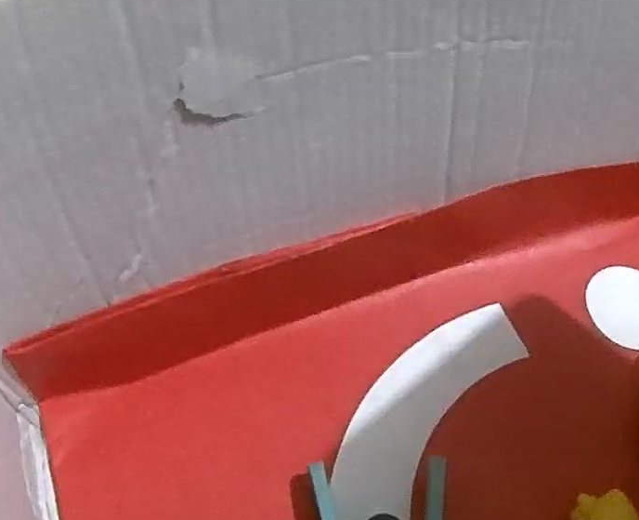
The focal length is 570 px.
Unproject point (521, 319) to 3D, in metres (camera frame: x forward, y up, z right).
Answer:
(0.161, -0.016, 0.060)

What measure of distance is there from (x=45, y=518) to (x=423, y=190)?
132 millimetres

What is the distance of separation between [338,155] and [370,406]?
64 millimetres

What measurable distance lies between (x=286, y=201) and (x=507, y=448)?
3.29 inches

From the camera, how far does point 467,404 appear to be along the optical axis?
0.143m

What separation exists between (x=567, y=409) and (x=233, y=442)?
9.0 cm

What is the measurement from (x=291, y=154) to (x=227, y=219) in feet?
0.070

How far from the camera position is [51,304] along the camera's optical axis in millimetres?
129

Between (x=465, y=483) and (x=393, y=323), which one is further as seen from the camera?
(x=393, y=323)

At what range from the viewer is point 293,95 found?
123mm

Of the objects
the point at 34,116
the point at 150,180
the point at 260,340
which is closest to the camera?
the point at 34,116

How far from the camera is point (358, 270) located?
159 millimetres

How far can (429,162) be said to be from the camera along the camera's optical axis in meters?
0.147

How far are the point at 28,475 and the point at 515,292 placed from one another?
149 mm

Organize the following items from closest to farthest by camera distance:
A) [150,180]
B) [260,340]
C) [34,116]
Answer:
[34,116] < [150,180] < [260,340]

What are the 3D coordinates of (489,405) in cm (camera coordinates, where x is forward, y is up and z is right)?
(14.3, -3.8, 4.5)

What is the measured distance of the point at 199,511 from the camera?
12.7 centimetres

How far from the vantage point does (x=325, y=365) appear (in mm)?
153

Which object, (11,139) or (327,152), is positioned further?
(327,152)

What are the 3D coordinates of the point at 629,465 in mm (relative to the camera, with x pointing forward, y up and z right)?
(128, -51, 82)

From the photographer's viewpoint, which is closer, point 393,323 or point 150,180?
point 150,180

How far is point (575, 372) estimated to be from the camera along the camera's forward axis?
5.84 inches

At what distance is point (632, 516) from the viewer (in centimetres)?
10.1
